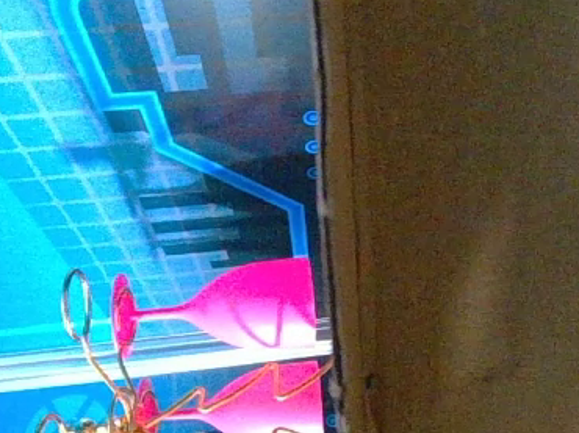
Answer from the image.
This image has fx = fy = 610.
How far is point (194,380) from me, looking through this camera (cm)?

84.2

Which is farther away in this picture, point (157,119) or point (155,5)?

point (157,119)

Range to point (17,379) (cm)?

85.1

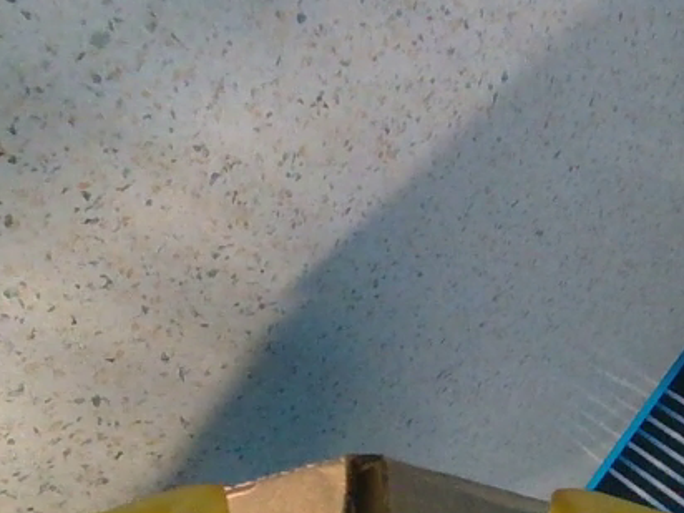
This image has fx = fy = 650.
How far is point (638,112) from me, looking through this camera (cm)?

36.6

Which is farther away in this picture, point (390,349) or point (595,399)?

point (595,399)

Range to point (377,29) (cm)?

22.6

